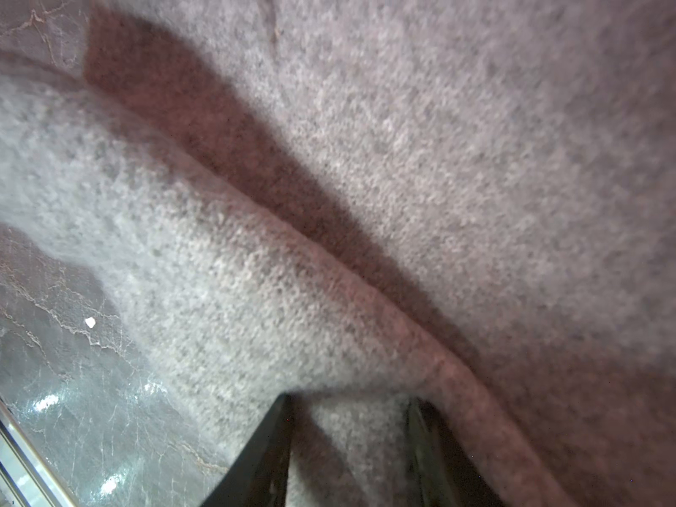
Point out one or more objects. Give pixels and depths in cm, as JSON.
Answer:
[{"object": "scarf", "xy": [473, 175], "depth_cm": 9.4}]

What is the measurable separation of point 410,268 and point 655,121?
0.263ft

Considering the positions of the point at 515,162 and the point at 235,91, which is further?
the point at 235,91

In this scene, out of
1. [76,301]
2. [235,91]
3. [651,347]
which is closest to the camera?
[651,347]

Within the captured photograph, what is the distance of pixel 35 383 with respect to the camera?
0.21 meters

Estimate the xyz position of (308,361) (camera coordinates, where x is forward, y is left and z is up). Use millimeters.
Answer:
(91, 9, -32)

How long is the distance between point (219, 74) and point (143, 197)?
0.06m

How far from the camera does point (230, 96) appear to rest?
0.380 feet

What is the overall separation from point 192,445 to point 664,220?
8.52 inches

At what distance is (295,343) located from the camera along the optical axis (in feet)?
0.30

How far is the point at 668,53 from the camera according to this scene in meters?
0.08

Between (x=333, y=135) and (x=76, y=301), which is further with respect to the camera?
(x=76, y=301)

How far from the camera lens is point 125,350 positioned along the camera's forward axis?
0.564 feet

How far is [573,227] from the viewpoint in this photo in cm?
8.6

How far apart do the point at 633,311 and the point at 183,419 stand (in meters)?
0.20

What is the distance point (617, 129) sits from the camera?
0.08m

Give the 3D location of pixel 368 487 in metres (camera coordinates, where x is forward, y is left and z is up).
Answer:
(0.090, -0.010, -0.069)

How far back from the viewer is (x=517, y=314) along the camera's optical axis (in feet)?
0.31
